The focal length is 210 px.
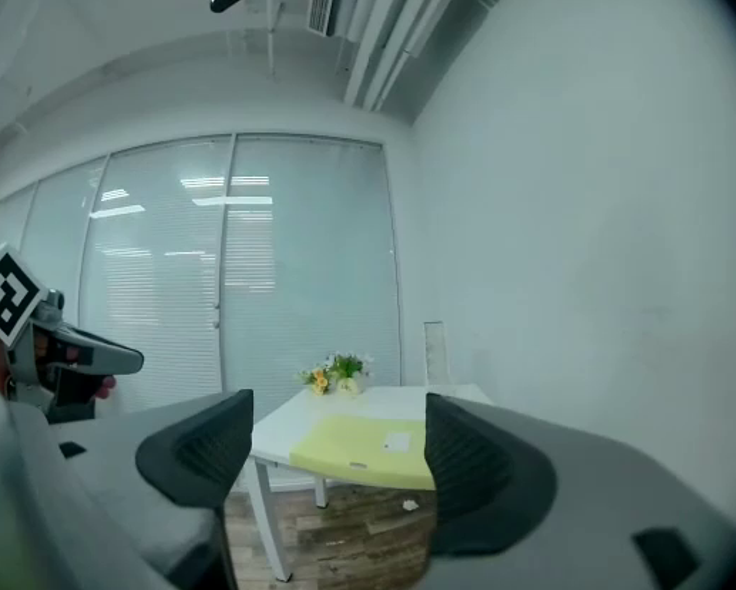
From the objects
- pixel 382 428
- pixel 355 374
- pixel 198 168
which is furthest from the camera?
pixel 198 168

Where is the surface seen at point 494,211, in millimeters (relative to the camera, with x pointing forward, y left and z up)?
(996, -656, 412)

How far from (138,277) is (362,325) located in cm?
144.9

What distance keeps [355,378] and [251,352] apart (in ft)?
2.05

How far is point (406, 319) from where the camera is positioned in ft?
4.48

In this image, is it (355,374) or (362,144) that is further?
(362,144)

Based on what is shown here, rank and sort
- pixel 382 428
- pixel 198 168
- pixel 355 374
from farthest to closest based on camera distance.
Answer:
pixel 198 168
pixel 355 374
pixel 382 428

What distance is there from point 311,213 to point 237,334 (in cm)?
87.1

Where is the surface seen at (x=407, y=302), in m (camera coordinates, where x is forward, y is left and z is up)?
(1.384, -0.256, -0.051)

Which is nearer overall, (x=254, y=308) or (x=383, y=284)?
(x=254, y=308)

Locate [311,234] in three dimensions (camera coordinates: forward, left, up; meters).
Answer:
(1.266, 0.349, 0.377)

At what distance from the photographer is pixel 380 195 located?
4.789ft

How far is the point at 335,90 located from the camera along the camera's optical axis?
1.45 meters

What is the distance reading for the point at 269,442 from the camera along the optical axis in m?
0.50

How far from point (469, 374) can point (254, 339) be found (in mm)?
1217

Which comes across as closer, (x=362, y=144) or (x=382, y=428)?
(x=382, y=428)

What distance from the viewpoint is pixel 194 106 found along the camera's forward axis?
3.431ft

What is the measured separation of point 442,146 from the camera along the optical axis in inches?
52.00

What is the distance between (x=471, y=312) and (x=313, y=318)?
0.89m

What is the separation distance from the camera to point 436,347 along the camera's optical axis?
81.3 cm

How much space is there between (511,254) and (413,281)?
627 millimetres

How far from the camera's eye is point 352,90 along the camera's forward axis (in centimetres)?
133.0

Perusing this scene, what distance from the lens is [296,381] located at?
45.41 inches
